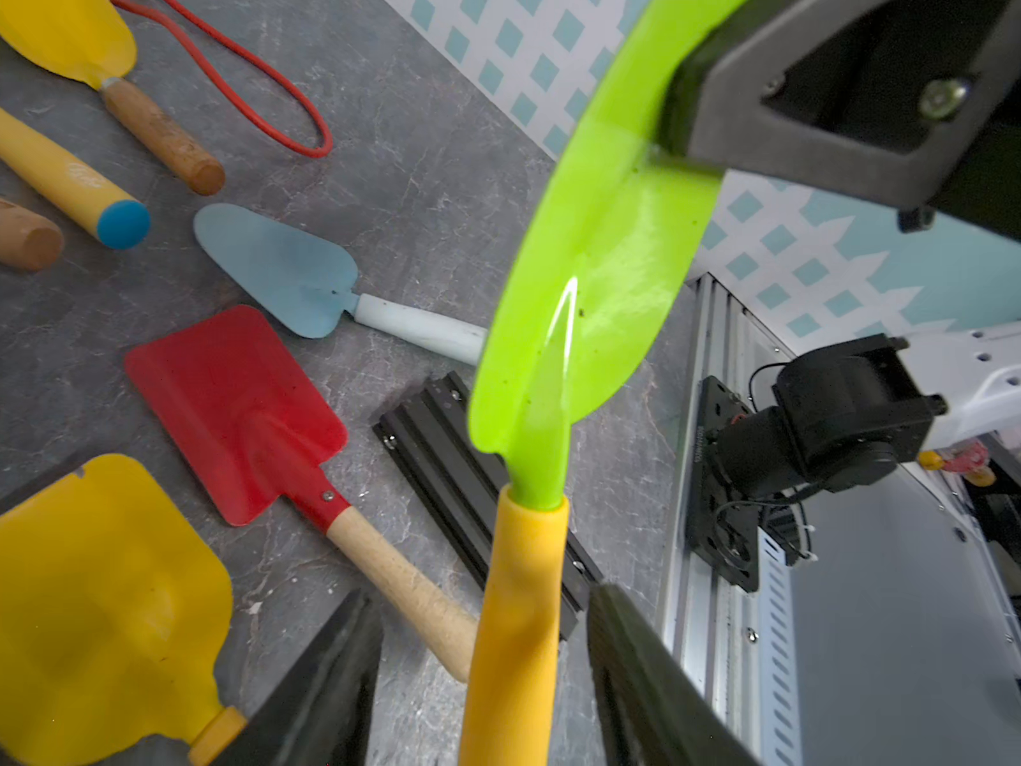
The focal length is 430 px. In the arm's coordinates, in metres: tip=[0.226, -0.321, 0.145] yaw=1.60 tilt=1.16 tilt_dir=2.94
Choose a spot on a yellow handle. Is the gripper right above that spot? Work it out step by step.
Yellow handle: pixel (515, 630)
Spot straight below the gripper: (477, 613)
Gap right in the image ~ 0.008 m
Gap up in the image ~ -0.003 m
Image right, in the arm's axes = (cos(yaw), sin(yaw)) = (cos(1.60), sin(1.60)) = (-0.029, 1.000)
Image up, in the arm's axes = (-sin(yaw), cos(yaw)) = (-1.000, -0.029)
Move = gap right * image right + gap up * image up = 0.008 * (-0.029, 1.000) + (-0.003) * (-1.000, -0.029) = (0.003, 0.008) m
Goal = tip + move = (0.226, -0.321) + (0.003, 0.008) = (0.229, -0.313) m
Length of the move = sqrt(0.003**2 + 0.008**2) = 0.009 m
Lined up (within 0.02 m)? 0.009 < 0.02, so yes
